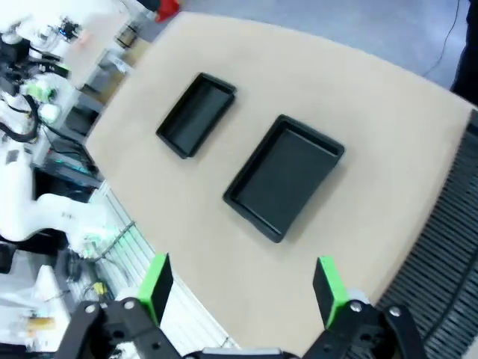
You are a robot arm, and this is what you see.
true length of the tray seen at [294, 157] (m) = 0.189
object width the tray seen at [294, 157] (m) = 0.126
